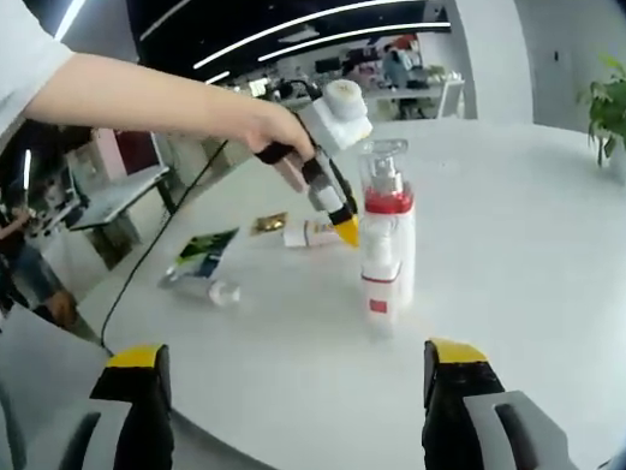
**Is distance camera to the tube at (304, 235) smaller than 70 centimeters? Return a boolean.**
true

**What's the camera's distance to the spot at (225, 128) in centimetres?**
about 24.1 centimeters

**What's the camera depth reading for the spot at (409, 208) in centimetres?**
about 18.3 centimeters

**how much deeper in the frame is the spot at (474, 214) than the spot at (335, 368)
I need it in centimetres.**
about 13.5 centimeters

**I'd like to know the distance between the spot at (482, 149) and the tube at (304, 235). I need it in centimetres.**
about 57.4 centimeters

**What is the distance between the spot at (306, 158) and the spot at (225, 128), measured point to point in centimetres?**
about 9.7 centimeters

